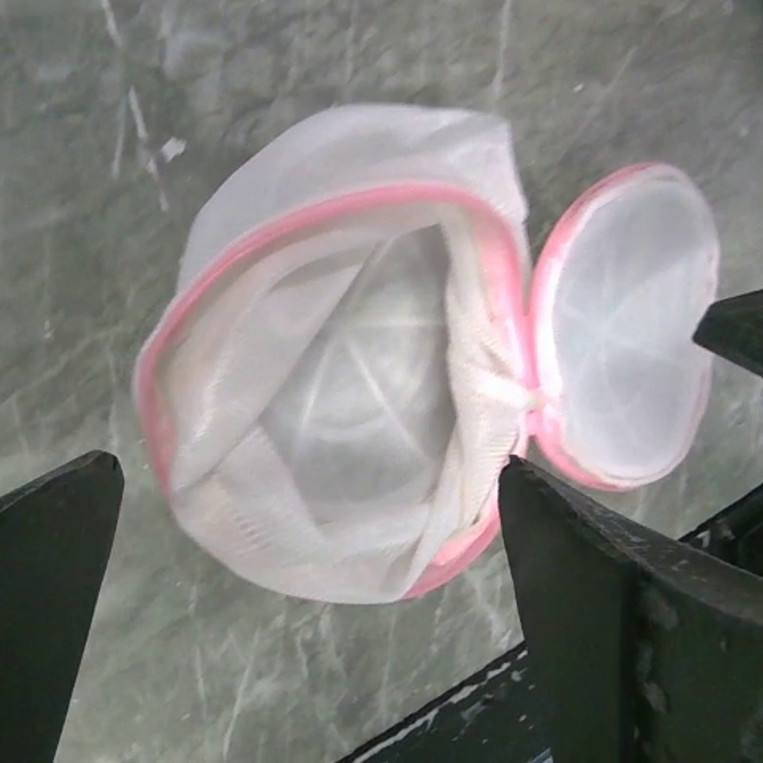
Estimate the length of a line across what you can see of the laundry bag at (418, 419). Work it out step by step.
Actual span ~ 17.4 cm
Edge pixels: (406, 597), (441, 110)
Span in pixels = sqrt((441 - 406)**2 + (597 - 110)**2) = 488 px
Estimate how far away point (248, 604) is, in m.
0.27
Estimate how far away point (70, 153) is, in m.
0.22
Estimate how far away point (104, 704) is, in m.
0.24
